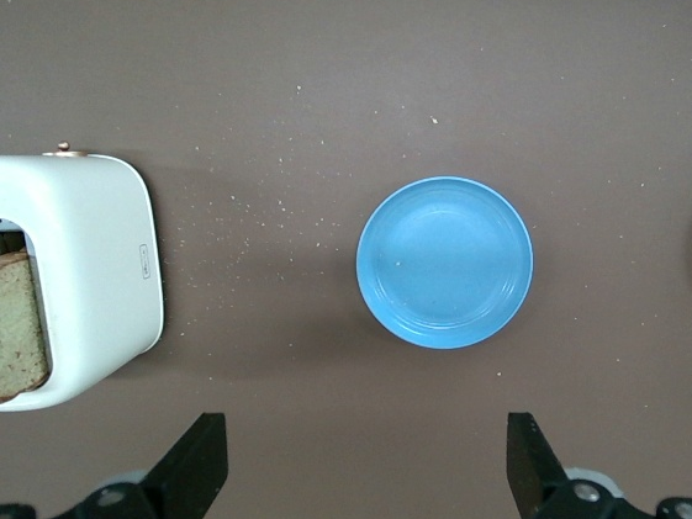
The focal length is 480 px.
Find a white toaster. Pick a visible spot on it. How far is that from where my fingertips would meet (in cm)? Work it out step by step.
Where the fingertips would meet: at (368, 423), depth: about 16.4 cm
White toaster: at (80, 206), depth: about 41.9 cm
Ahead = object depth - fingertip depth = 41.9 - 16.4 = 25.5 cm
Right of the fingertips: about -27.1 cm
Down from the fingertips: about -9.5 cm
Straight-line distance = sqrt(ahead^2 + right^2 + down^2) = sqrt(25.5^2 + (-27.1)^2 + (-9.5)^2) = 38.4 cm
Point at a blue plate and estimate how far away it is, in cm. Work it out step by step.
Pixel: (445, 247)
Opposite edges: (357, 262), (532, 262)
Span in the image = 532 - 357 = 175 px
Actual span: about 19.8 cm
Depth = focal length * actual span / span in the image = 480 * 19.8 / 175 = 54.3 cm
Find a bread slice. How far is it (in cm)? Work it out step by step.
Pixel: (22, 351)
Opposite edges: (24, 253), (24, 391)
Span in the image = 391 - 253 = 138 px
Actual span: about 11.3 cm
Depth = focal length * actual span / span in the image = 480 * 11.3 / 138 = 39.3 cm
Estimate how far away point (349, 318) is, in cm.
57.3
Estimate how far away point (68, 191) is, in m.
0.41
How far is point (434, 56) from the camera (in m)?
0.53
